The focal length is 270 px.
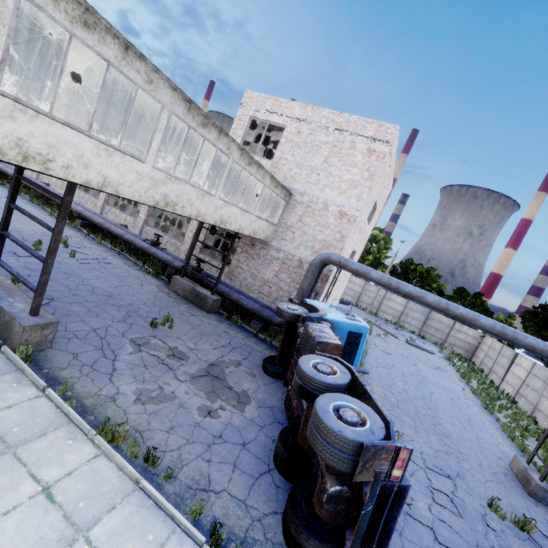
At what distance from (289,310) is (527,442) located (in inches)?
646

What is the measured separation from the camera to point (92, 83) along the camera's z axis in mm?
8359

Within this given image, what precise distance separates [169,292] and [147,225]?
7898 mm

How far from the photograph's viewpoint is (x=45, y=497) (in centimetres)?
432

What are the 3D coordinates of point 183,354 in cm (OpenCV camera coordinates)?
(-315, 282, 955)

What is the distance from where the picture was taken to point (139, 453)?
546 centimetres

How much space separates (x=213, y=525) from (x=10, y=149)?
7385 mm

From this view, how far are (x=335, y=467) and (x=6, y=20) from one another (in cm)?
861

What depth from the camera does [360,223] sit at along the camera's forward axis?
16500 mm

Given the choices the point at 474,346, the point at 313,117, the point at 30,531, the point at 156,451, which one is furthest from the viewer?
the point at 474,346

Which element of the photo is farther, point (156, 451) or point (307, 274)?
point (307, 274)

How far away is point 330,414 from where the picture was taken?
4824mm

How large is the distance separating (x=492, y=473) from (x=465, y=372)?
1857 centimetres

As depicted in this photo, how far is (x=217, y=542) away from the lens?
15.0 ft

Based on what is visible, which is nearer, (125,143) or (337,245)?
(337,245)

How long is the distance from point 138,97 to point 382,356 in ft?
66.2

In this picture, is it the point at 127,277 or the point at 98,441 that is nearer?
the point at 98,441

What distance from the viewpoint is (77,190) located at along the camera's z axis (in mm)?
22703

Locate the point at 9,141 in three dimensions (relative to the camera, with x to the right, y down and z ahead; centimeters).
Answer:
(-455, -228, 472)

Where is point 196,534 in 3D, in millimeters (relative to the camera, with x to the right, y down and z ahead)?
(-1286, 4327, 4547)

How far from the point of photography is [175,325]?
11336mm

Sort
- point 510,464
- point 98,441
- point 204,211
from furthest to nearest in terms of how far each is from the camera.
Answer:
point 510,464, point 204,211, point 98,441

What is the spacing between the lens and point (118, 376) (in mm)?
7418
